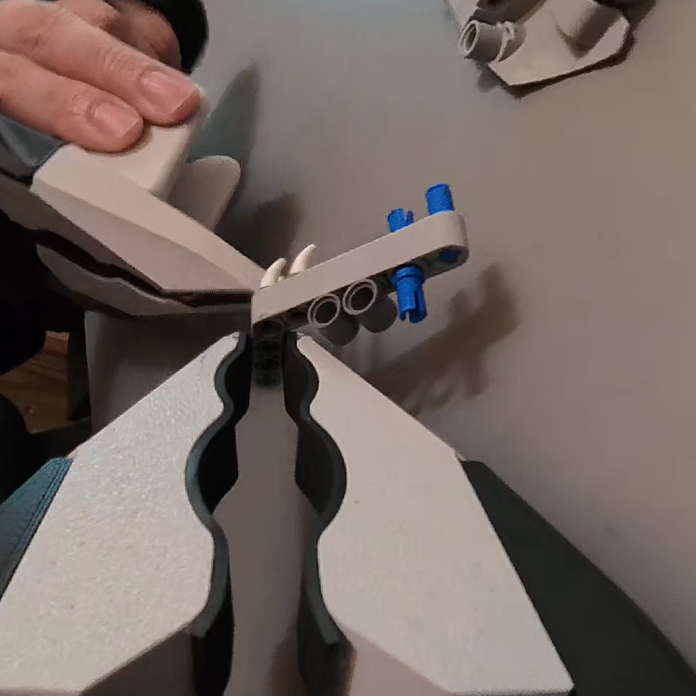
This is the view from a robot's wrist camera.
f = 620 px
From where this photo was taken, how far away is the light grey lego beam @ (366, 263)? Answer in cm. Leave out the unit. 12.2
What is the Euclidean distance between the spot at pixel (127, 257) and the spot at pixel (4, 615)? Answer in cm. Leave out the unit. 10.5
What depth does the camera see the spot at pixel (219, 296) at? Answer in cm. Leave out the unit. 15.9
How far does the camera sit from the spot at pixel (260, 512)? Answer in cm. Leave out the unit. 17.1
Depth of the spot at pixel (155, 153) from the viewer? Answer in cm. Leave out the unit. 16.8
closer to camera: the spot at pixel (127, 257) or the spot at pixel (500, 460)? spot at pixel (500, 460)
Distance of the spot at pixel (4, 615) from the lens? Answer in cm. Leave out the unit. 6.4
